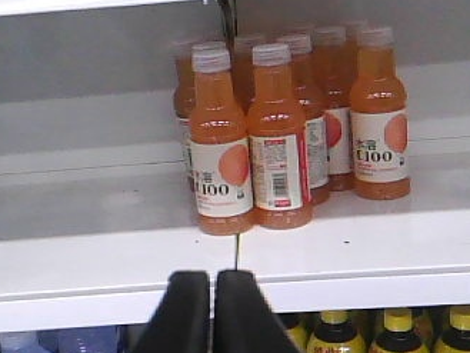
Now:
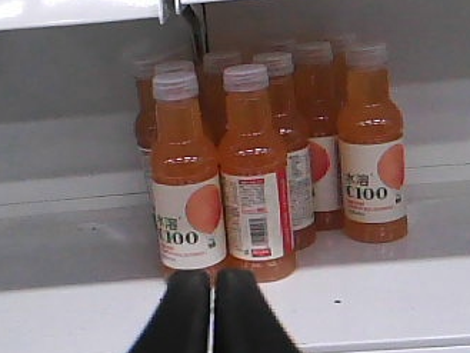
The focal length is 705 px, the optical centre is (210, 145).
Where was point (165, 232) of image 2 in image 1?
[201, 185]
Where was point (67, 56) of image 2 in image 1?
[114, 40]
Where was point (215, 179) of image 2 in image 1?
[243, 140]
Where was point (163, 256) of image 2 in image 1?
[199, 206]
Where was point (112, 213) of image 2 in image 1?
[151, 178]
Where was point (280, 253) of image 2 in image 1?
[299, 204]
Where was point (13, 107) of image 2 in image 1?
[66, 85]
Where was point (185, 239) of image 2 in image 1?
[218, 190]
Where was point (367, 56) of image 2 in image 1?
[376, 37]
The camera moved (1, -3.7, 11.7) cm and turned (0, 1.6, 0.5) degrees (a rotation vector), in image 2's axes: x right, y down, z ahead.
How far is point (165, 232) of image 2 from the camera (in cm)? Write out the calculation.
Same point in image 1: (201, 185)
Lens distortion: small
Without the rotation = (201, 185) rotated by (0, -1.6, -0.5) degrees = (182, 185)
Parallax in y = 185 − 232 = -47 px
Pixels from centre = 185 − 145 = 40 px
Depth = (focal length × move down − pixels from centre × move ahead) / parallax = (705 × (-3.7) − 40 × 11.7) / (-47) = (-2608.5 − 468) / (-47) = -3076.5 / (-47) = 65.5 cm
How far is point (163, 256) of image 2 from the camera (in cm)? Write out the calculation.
Same point in image 1: (199, 206)
Lens distortion: small
Without the rotation = (199, 206) rotated by (0, -1.6, -0.5) degrees = (180, 206)
Parallax in y = 206 − 256 = -50 px
Pixels from centre = 206 − 145 = 61 px
Depth = (focal length × move down − pixels from centre × move ahead) / parallax = (705 × (-3.7) − 61 × 11.7) / (-50) = (-2608.5 − 713.7) / (-50) = -3322.2 / (-50) = 66.4 cm
